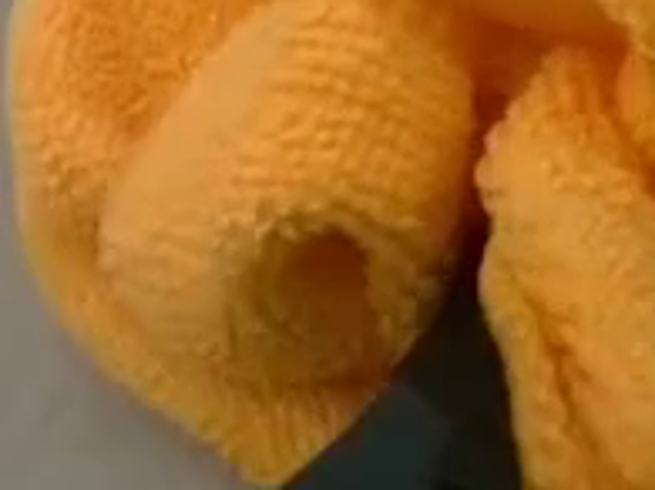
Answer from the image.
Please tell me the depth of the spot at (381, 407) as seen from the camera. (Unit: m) I'd estimate 0.072 metres.
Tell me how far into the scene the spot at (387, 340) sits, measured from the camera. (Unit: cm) About 10.8 centimetres.
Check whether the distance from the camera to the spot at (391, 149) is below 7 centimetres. Nope
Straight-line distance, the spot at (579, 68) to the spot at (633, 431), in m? 0.042 metres
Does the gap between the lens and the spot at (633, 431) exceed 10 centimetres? Nope
